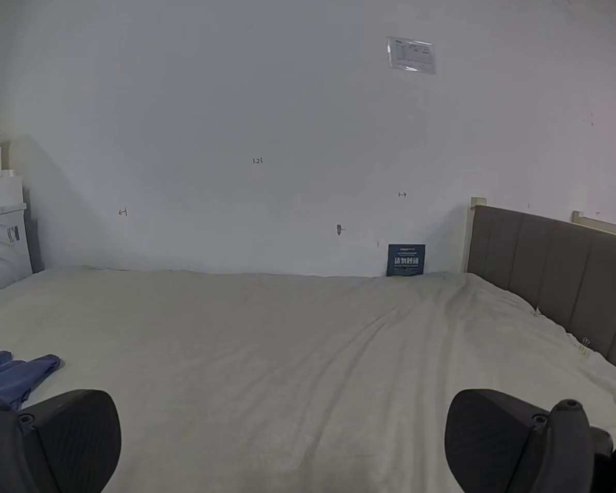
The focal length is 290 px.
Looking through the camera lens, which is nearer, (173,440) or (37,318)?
(173,440)

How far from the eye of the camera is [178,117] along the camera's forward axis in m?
1.106

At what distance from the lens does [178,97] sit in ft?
3.566

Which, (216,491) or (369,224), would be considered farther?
(369,224)

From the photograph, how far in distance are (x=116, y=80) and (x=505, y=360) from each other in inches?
69.45

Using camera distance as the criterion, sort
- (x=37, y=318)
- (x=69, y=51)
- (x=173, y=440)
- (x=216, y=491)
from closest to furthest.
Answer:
(x=216, y=491) < (x=173, y=440) < (x=37, y=318) < (x=69, y=51)

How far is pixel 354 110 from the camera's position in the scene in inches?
44.88

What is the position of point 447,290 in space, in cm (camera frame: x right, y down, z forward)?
(48.3, 14.8, 93.6)

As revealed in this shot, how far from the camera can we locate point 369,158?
46.64 inches

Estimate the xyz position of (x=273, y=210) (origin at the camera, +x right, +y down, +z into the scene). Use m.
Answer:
(-0.142, -0.150, 1.208)

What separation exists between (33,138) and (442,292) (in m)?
2.087

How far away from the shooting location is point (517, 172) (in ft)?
3.952

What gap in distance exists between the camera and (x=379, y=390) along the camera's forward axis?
48.6 centimetres

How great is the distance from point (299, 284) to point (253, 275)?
21.7 cm

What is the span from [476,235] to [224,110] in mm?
1179

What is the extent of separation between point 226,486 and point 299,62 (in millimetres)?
1351

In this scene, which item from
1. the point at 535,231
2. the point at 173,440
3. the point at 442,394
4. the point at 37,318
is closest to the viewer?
the point at 173,440

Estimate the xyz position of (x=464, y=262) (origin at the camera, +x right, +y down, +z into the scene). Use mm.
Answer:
(720, 67, 1234)

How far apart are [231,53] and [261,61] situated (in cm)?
13.7

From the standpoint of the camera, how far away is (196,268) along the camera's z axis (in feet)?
4.053

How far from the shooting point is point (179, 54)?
104.2 cm

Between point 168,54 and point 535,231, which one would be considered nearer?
point 535,231

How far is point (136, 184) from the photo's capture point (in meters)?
1.152
